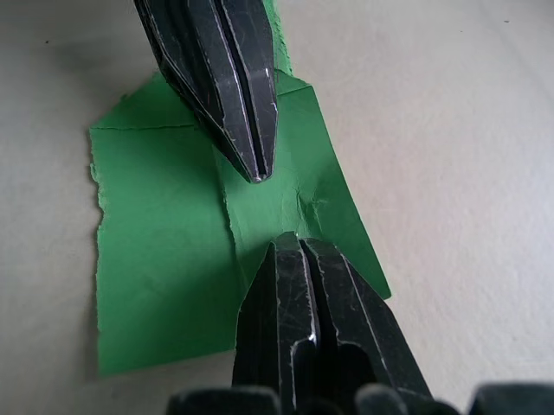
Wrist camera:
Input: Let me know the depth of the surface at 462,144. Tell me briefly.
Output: About 5.3 inches.
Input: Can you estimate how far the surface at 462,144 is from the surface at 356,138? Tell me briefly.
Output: Close to 1.8 inches.
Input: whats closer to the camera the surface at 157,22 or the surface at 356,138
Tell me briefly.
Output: That's the surface at 157,22.
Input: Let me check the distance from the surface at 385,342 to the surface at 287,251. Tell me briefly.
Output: approx 1.1 inches
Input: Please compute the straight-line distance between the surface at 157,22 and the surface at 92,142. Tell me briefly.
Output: Best guess: 1.7 inches.
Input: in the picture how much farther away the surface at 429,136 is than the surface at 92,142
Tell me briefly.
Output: Close to 1.0 inches.
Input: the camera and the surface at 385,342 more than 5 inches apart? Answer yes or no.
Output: No.
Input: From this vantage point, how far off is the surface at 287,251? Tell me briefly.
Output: It's 3.1 inches away.
